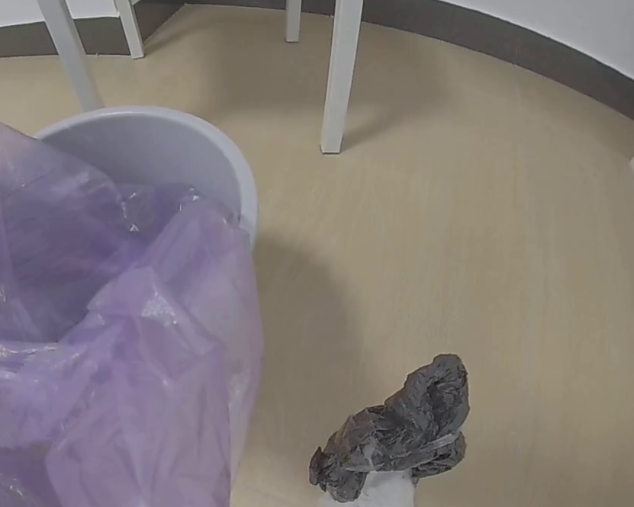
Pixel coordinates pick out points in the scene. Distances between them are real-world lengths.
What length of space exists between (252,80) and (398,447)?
687mm

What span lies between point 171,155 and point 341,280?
0.271m

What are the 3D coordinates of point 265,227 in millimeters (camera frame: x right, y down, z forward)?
(-67, -36, 540)

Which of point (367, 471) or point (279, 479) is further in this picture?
point (279, 479)

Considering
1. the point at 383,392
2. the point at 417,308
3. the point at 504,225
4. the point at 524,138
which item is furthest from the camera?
the point at 524,138

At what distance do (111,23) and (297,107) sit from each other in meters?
0.450

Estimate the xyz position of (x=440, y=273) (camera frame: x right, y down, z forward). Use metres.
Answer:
(0.162, 0.022, 0.533)

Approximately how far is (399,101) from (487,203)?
25.4 cm

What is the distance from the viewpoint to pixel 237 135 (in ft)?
2.122

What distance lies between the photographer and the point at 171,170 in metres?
0.312

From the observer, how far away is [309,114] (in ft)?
2.278

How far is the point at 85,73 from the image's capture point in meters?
0.449

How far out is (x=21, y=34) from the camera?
0.766 m

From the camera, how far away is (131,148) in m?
0.306

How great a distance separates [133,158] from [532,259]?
1.759 ft

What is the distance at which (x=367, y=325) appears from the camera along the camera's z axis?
472 mm

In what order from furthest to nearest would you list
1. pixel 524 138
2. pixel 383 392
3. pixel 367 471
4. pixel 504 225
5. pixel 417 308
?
1. pixel 524 138
2. pixel 504 225
3. pixel 417 308
4. pixel 383 392
5. pixel 367 471

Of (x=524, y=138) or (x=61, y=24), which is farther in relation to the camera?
(x=524, y=138)

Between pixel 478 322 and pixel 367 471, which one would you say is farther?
pixel 478 322

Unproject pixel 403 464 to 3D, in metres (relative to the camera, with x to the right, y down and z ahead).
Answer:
(0.070, 0.145, 0.263)

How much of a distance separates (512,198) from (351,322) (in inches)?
14.18

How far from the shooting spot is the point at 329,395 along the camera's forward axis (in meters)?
0.416

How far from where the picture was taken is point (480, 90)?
0.820m
